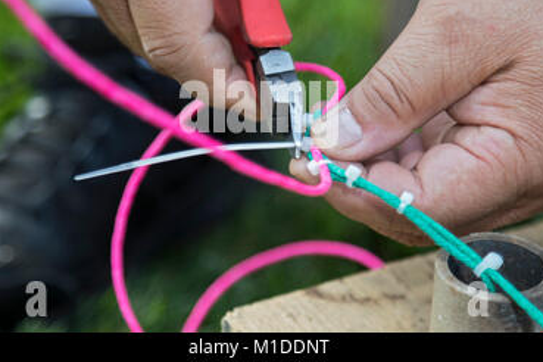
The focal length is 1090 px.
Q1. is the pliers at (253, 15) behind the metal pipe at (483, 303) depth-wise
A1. Yep.

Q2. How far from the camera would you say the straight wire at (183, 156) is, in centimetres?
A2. Approximately 45.8 centimetres.

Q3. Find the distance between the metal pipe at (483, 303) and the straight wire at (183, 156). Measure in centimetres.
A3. Approximately 13.7 centimetres.

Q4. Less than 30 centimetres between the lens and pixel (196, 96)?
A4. Nope.

